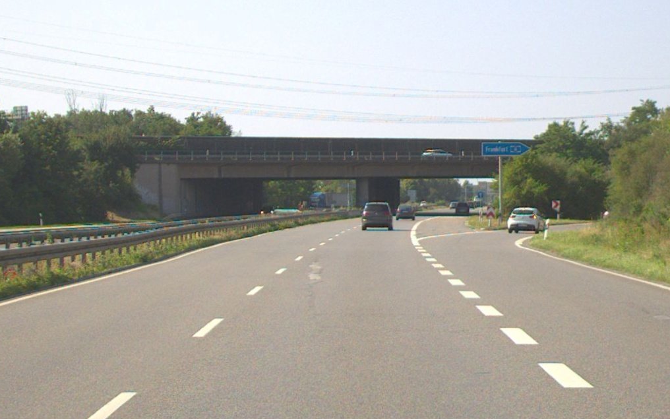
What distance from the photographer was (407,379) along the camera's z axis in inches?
770

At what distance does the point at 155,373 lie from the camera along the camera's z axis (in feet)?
64.2

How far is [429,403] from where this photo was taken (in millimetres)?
17198

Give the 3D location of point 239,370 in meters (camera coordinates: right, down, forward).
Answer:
(-0.87, 1.45, 20.57)

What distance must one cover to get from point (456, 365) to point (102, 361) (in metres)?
3.33

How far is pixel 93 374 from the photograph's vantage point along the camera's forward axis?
1951cm

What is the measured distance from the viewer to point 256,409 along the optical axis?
16670mm

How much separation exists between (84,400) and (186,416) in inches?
57.3

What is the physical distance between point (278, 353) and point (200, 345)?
3.89ft

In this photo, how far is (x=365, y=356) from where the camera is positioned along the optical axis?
73.7 ft

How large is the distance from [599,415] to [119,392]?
13.0 ft

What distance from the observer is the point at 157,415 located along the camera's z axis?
16.0 meters

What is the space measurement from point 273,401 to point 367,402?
730 millimetres

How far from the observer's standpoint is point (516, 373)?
20259mm

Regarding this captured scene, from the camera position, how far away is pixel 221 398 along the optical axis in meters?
17.5

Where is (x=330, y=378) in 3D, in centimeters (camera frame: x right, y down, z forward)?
(-4, 146, 1961)

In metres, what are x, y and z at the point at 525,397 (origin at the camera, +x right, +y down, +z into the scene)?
(1.51, 1.48, 17.88)
